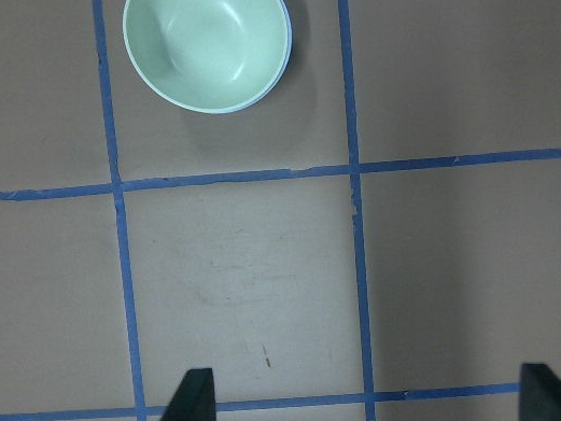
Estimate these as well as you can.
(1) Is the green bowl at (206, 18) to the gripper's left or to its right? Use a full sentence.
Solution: To reach the green bowl at (206, 18), the hand has to go left.
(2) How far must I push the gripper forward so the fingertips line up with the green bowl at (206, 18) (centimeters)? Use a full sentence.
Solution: Along the gripper's pointing direction, the green bowl at (206, 18) lies ahead of the fingertips by 34.0 centimeters.
